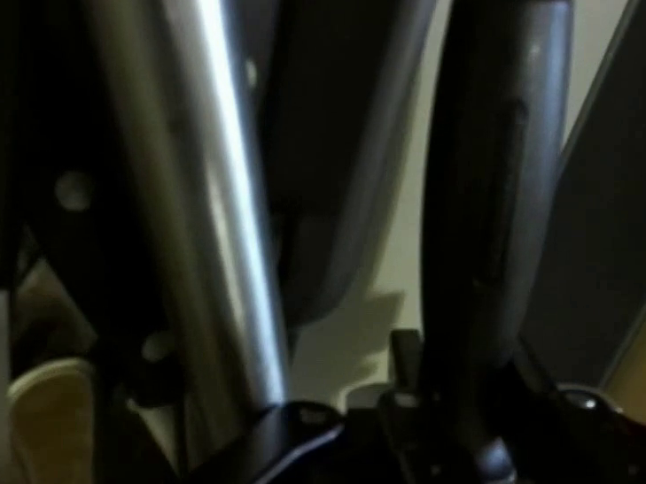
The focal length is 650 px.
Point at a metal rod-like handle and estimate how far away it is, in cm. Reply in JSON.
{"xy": [163, 29], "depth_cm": 8.1}
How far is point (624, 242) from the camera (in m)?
0.188
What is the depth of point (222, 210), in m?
0.097
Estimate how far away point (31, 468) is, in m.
0.140
